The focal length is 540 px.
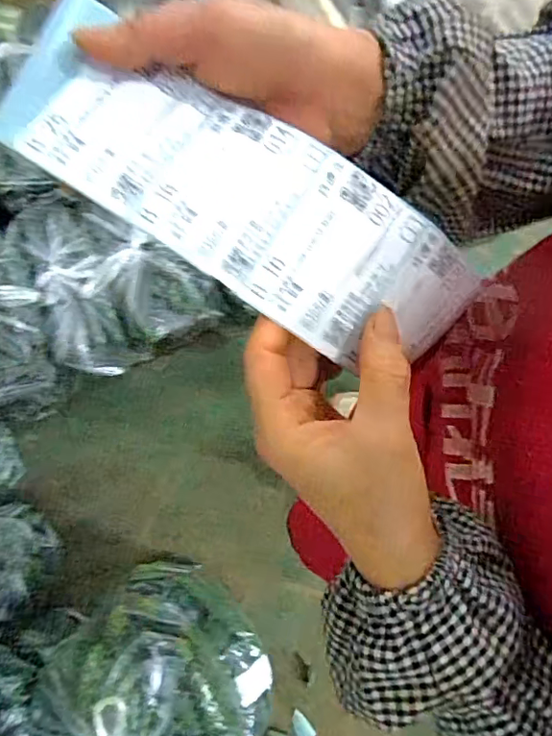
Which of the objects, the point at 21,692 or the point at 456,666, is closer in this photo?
the point at 456,666

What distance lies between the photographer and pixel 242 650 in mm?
932

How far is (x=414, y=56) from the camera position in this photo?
22.8 centimetres

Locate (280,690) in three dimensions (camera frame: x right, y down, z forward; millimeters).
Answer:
(10, 652, 1121)

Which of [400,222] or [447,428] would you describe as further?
[447,428]

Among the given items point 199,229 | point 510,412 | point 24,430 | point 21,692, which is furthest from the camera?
point 24,430

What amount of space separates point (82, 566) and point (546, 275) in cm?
114.9

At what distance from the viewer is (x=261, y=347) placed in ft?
0.720

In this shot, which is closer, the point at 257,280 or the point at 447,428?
the point at 257,280

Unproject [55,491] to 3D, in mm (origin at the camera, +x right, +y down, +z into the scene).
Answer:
(-491, 273, 1202)

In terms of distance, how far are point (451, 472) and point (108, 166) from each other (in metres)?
0.302

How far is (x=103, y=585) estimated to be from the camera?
1150 mm

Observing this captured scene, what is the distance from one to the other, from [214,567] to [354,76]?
115.6cm

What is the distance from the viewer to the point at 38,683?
0.852m

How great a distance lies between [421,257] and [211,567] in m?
1.121

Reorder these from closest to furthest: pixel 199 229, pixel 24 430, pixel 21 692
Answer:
pixel 199 229, pixel 21 692, pixel 24 430

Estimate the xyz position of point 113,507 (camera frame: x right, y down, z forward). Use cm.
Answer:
(-36.0, 30.8, 120.3)

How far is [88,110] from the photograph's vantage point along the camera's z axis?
208 mm

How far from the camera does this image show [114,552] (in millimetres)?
1180

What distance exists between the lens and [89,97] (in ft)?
0.686

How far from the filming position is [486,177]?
0.911ft

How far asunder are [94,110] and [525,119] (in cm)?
20.3

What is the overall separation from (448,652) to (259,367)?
0.130 meters
